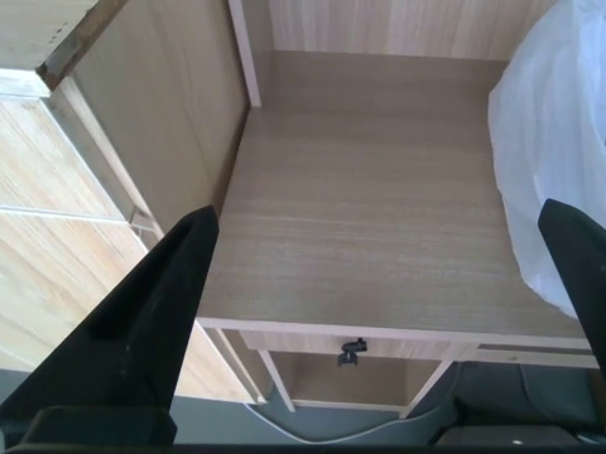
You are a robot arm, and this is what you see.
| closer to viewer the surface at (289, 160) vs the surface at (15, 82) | the surface at (15, 82) |
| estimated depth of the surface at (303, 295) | 438 mm |
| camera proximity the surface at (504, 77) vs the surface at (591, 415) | the surface at (504, 77) |
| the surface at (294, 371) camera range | 940 mm |
